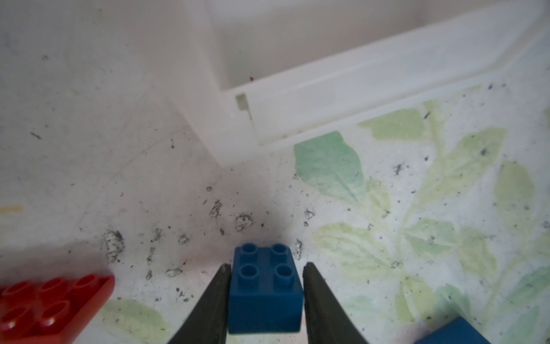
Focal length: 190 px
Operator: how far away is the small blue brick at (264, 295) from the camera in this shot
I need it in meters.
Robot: Maybe 0.076 m.
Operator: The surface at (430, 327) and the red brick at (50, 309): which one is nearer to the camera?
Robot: The red brick at (50, 309) is closest.
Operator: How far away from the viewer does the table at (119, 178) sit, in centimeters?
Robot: Its depth is about 9.6 cm.
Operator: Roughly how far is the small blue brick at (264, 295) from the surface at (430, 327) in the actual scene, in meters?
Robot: Straight line: 0.139 m.
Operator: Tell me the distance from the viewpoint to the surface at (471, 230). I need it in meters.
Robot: Somewhere near 0.120 m.
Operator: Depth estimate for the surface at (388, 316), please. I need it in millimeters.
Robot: Roughly 128 mm from the viewpoint.
